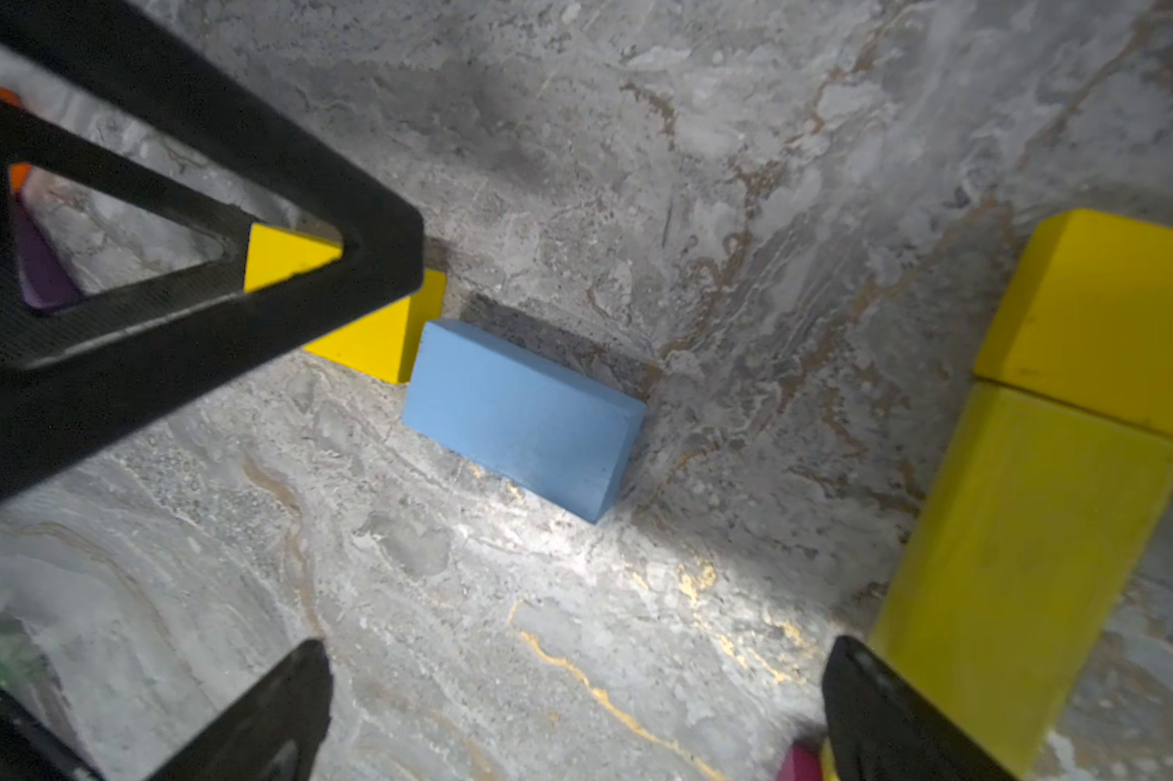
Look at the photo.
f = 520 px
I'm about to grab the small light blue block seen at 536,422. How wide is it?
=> 2.9 centimetres
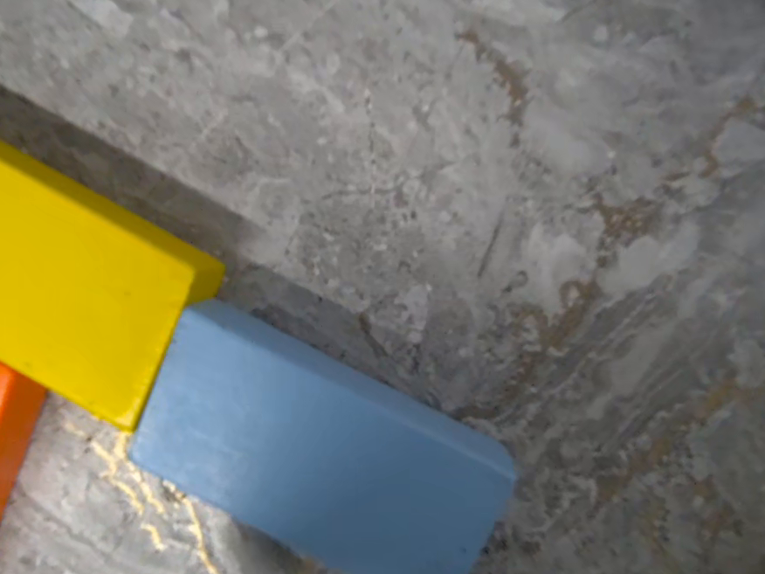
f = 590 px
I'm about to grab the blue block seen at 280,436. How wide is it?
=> 3.0 centimetres
